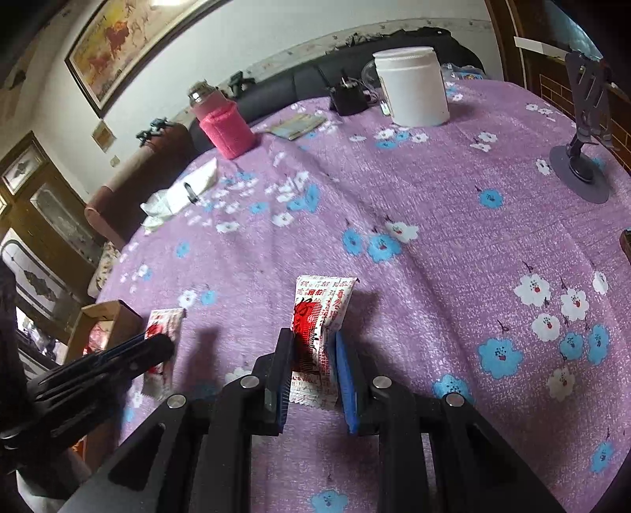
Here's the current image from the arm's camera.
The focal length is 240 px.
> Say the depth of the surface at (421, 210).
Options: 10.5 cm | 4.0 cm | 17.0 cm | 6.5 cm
17.0 cm
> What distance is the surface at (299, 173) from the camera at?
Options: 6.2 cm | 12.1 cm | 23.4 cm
23.4 cm
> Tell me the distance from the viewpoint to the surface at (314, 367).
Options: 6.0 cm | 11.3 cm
11.3 cm
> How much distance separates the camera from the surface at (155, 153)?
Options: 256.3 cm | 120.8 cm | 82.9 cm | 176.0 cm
120.8 cm
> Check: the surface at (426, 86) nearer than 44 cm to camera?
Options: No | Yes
Yes
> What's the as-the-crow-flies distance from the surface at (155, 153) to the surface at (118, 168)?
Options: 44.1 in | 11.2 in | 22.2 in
11.2 in
